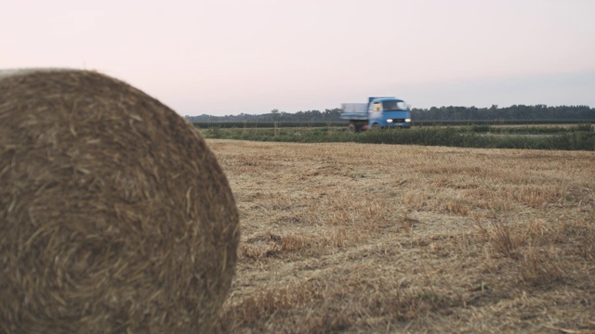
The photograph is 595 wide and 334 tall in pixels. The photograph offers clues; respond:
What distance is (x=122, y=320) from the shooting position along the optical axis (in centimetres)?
337

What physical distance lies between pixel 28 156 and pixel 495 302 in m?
3.48

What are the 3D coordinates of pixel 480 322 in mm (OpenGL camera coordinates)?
(1300, -1108, -4172)

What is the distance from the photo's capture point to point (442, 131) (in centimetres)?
2467

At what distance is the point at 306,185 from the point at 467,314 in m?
6.59

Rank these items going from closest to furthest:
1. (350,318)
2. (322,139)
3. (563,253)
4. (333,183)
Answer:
(350,318)
(563,253)
(333,183)
(322,139)

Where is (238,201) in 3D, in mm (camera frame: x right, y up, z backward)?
(-899, -531, -8930)

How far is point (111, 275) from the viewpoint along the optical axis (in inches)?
132

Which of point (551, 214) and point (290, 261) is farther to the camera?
point (551, 214)

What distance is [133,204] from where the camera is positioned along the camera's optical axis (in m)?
3.40

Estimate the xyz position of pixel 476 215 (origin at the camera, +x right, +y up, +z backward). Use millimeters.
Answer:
(2310, -630, -7570)

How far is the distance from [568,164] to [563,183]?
12.7ft

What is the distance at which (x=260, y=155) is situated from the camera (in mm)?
17094

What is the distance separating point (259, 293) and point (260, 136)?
90.1ft

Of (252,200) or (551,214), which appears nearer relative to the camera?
(551,214)

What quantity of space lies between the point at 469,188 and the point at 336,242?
14.1 feet

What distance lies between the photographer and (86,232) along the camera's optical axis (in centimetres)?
331

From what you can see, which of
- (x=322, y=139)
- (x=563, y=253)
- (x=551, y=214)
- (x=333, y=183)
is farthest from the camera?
(x=322, y=139)

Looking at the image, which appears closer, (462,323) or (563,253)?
(462,323)

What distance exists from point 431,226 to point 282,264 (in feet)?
7.75

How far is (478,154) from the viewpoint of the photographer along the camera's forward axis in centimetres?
1680

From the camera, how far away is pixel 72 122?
3.27 m

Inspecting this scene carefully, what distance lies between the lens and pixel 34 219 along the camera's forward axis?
3.19m
